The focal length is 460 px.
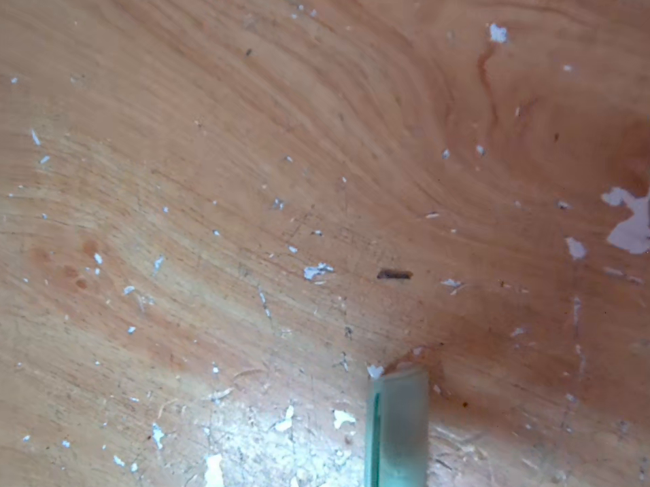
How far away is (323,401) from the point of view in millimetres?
134

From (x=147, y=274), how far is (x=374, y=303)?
0.073 m

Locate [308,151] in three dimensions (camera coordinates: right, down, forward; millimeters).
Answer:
(-5, -24, 135)

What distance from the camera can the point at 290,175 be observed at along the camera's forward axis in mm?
136

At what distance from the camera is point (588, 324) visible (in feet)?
0.382

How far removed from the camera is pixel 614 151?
0.378ft

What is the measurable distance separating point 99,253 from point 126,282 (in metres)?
0.013

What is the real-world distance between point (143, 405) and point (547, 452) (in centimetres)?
12.5

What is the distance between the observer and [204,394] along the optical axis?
14.4 cm

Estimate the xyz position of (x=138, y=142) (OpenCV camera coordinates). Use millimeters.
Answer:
(-58, -29, 148)

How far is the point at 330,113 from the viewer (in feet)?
0.437

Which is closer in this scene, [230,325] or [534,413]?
[534,413]

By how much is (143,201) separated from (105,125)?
2.5 centimetres

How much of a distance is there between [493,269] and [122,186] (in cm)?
11.5

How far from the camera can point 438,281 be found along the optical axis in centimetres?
12.6

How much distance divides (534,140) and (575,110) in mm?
12

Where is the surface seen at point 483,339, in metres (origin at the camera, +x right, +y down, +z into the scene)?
(0.044, 0.025, 0.123)

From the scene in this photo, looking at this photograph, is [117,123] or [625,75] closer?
[625,75]

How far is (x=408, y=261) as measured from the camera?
0.420ft

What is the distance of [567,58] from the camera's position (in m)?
0.118

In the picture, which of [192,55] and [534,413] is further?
[192,55]
